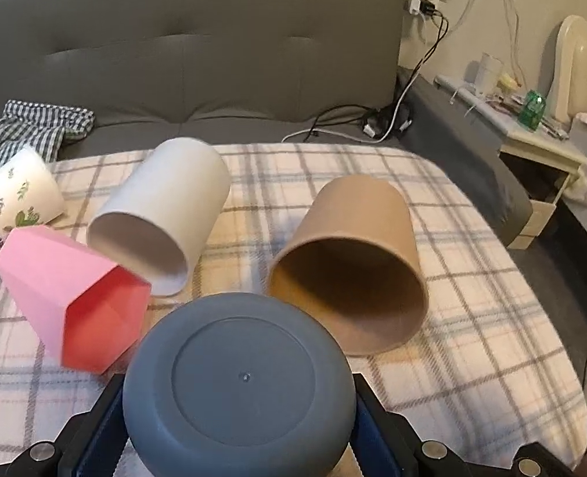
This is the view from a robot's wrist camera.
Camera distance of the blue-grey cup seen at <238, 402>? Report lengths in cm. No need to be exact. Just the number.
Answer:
8
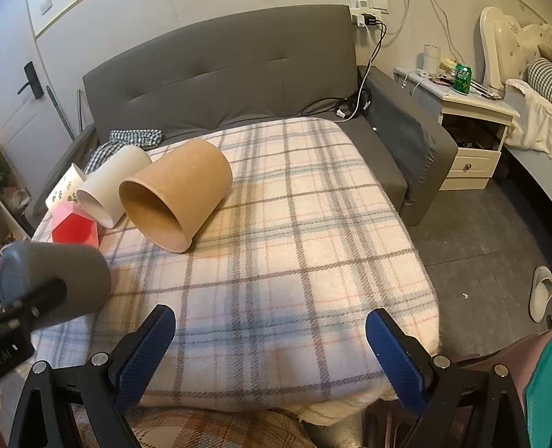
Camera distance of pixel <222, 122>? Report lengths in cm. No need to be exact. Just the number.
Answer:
90
